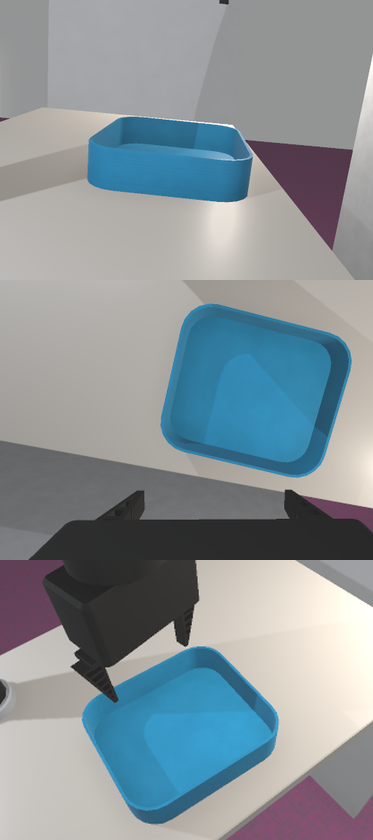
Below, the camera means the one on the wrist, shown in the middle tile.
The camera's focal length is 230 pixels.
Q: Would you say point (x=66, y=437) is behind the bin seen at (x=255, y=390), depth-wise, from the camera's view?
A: yes
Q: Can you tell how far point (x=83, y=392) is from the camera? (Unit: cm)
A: Close to 39.8 centimeters.
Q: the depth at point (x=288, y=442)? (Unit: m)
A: I'd say 0.365 meters.
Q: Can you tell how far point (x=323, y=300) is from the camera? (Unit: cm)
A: Depth: 31.9 centimeters.
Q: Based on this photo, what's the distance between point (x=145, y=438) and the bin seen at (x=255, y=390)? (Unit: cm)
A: That's roughly 19.7 centimeters.
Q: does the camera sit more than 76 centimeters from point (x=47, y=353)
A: no
